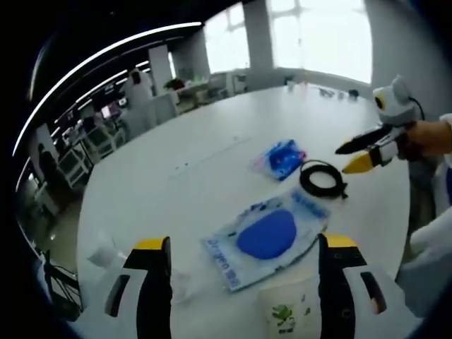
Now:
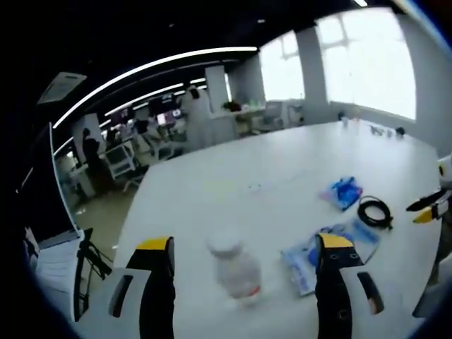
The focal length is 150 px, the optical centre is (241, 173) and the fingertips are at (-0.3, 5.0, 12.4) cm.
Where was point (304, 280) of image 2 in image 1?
[232, 272]
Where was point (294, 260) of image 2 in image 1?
[219, 249]
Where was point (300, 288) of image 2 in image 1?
[228, 283]
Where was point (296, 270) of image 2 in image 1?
[222, 261]
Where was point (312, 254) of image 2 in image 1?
[242, 240]
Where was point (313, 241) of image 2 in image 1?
[242, 221]
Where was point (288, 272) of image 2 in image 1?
[213, 265]
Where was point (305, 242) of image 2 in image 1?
[232, 224]
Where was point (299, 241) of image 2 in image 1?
[226, 224]
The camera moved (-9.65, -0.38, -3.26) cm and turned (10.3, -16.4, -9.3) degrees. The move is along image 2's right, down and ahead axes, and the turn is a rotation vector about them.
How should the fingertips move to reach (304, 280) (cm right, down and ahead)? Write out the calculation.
In image 1: (232, 272)
Lens distortion: too large to triangulate
Depth: about 19.3 cm
Right of the camera: about 10.8 cm
Down from the camera: about 18.3 cm
From the fingertips = (right, down, depth) - fingertips = (10.8, 18.3, 19.3) - (-0.3, 5.0, 12.4) = (11.1, 13.3, 6.9) cm
Between the fingers? no
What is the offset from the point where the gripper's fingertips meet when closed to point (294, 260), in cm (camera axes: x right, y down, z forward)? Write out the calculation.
In image 1: (219, 249)
Lens distortion: too large to triangulate
Depth: about 22.9 cm
Right of the camera: about 9.8 cm
Down from the camera: about 15.8 cm
From the fingertips = (right, down, depth) - fingertips = (9.8, 15.8, 22.9) - (-0.3, 5.0, 12.4) = (10.1, 10.8, 10.5) cm
Between the fingers? no
